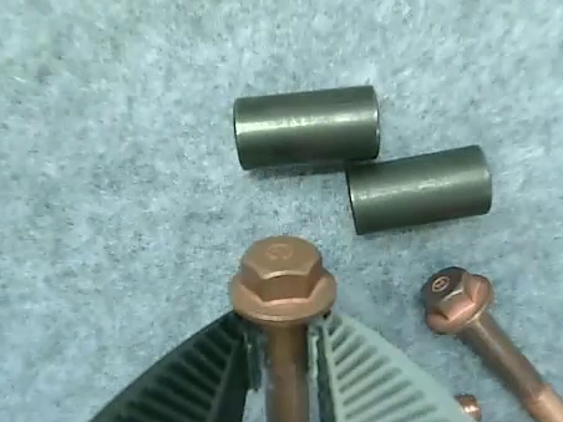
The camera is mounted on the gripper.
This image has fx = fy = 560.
1. distance from camera to the copper bolt seen at (283,298) in cm?
Estimated at 11.2 centimeters.
2. How far does the point at (152,283) sit from the copper bolt seen at (283,298) in cm?
Best guess: 6.5 centimeters.
3. Tell me which of the point at (207,393) and the point at (49,42) sits nearer to the lens.
The point at (207,393) is nearer.
4. Hey, which is nearer the camera, the point at (152,283) or the point at (373,9)?
Should be the point at (373,9).
5. How far is the point at (49,42) from the point at (451,136) in cm?
Best guess: 10.6 centimeters.
